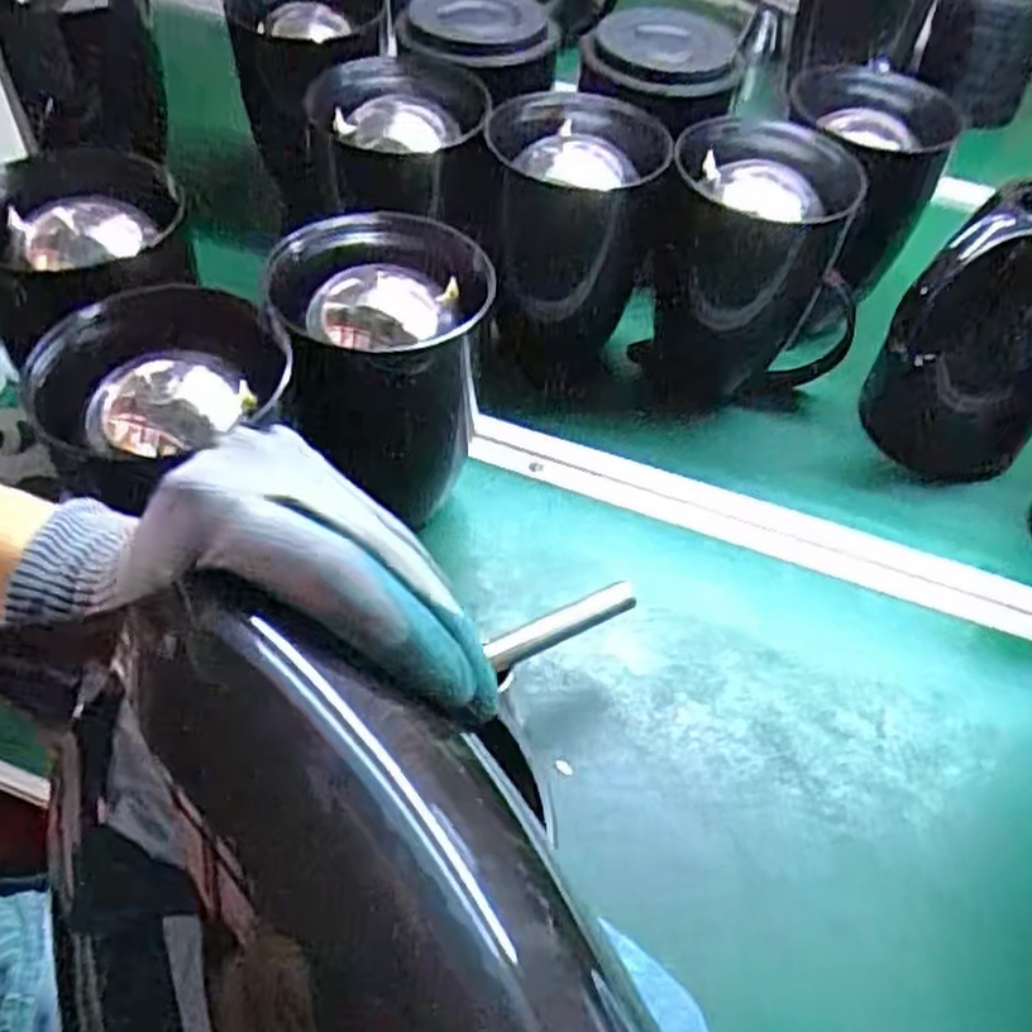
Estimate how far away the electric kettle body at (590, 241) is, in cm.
73.8
